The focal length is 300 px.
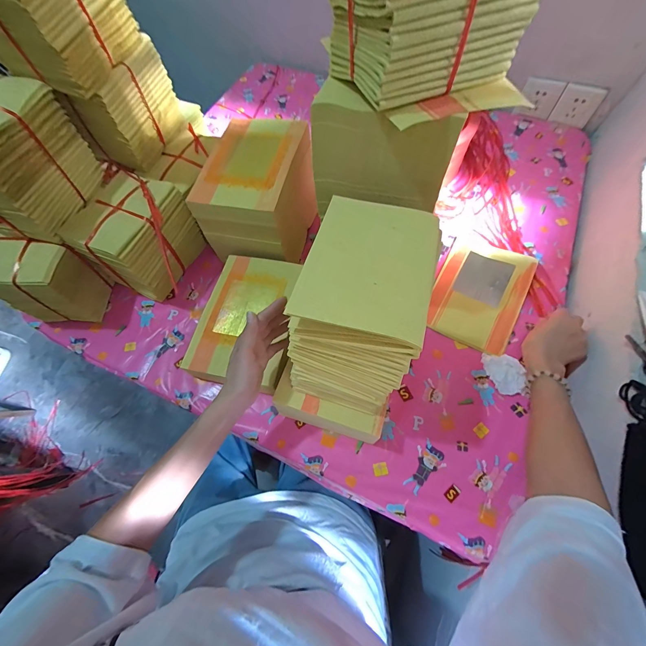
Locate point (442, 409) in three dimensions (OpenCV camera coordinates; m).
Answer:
(0.198, 0.143, 0.487)

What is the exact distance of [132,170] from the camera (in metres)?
0.55

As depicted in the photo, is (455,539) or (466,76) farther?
(455,539)

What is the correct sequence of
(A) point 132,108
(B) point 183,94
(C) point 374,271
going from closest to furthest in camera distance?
(C) point 374,271 → (A) point 132,108 → (B) point 183,94

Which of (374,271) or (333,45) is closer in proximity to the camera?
(374,271)

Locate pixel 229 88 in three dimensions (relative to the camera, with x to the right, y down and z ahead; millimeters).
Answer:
(-275, -686, 866)

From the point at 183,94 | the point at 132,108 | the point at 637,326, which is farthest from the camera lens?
the point at 183,94

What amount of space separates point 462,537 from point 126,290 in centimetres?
72.5

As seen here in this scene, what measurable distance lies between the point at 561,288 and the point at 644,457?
35.2cm

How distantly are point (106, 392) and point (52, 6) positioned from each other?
132.5cm

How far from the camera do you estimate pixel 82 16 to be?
390mm

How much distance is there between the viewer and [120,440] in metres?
1.22

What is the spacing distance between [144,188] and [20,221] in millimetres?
181

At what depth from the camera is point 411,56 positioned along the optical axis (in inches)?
10.42

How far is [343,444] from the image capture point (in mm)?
474

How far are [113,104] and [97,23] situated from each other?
0.09m

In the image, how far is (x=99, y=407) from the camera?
126.7 centimetres

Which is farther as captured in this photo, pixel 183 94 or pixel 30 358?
pixel 30 358

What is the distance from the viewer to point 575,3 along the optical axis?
0.62 m

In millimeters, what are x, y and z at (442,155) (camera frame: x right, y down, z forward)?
(128, -179, 316)

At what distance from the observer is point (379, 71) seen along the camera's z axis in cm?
26.9

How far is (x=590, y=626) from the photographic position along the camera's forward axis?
198mm

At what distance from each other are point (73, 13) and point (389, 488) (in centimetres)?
77.1
